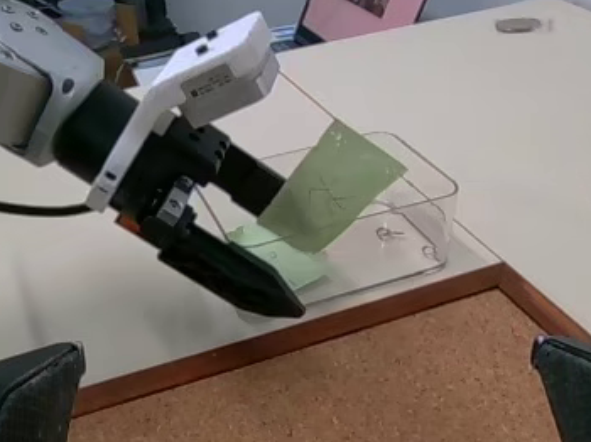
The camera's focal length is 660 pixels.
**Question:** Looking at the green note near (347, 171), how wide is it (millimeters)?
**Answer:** The green note near (347, 171) measures 42 mm across.

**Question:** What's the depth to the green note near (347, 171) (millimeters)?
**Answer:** Looking through the camera, the green note near (347, 171) is about 343 mm away.

